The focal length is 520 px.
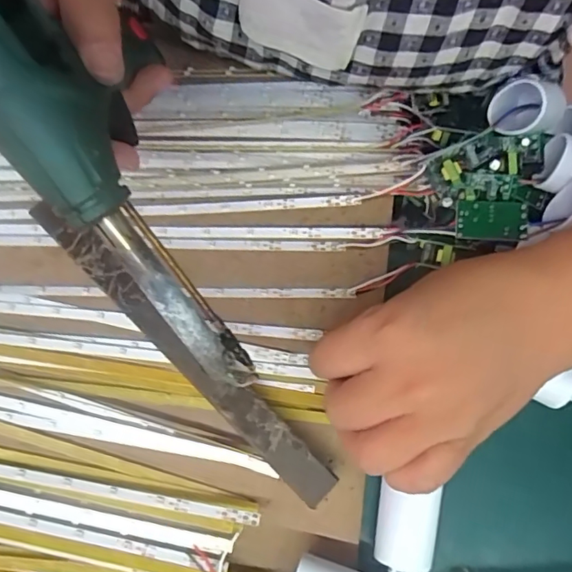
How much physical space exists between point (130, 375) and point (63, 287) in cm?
6.4

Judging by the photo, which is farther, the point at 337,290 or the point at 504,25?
the point at 337,290

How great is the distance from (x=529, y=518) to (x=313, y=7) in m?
0.276

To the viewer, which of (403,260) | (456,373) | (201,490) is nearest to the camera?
(456,373)

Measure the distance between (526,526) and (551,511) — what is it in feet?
0.055

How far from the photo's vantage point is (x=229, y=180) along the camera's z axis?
29.1 centimetres

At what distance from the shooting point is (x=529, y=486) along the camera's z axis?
28.2 centimetres

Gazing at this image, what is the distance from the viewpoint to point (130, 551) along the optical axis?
0.856 feet

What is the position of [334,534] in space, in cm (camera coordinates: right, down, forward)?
(2.6, 13.2, 27.3)

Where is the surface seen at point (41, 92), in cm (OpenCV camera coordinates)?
(-8.4, -6.7, 17.8)

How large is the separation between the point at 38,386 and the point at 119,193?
0.147 m

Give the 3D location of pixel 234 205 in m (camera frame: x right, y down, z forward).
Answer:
(-0.030, -0.046, 0.296)

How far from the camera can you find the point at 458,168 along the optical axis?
27.1cm

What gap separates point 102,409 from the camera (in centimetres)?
28.3

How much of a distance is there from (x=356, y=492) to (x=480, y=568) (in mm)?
75

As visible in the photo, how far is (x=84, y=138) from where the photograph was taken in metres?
0.186

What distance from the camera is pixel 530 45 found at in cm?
22.8

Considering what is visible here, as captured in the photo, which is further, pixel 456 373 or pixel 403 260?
pixel 403 260

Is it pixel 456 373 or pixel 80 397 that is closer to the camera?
pixel 456 373

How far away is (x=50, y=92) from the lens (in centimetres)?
18.0

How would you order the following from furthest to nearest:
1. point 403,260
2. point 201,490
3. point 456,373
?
point 403,260 > point 201,490 > point 456,373

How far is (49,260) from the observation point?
29.8cm

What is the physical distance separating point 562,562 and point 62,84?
1.070ft
